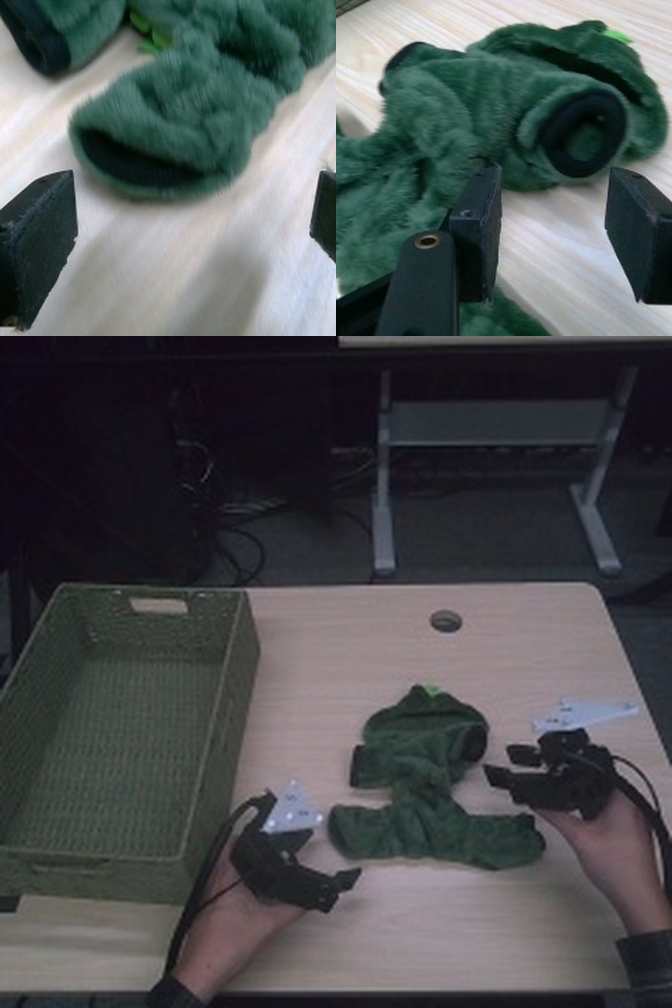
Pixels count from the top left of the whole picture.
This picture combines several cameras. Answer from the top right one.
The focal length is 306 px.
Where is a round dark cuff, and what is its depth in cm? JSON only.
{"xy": [585, 132], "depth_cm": 16.3}
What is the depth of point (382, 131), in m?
0.171
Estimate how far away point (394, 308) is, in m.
0.050
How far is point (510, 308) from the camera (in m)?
0.149
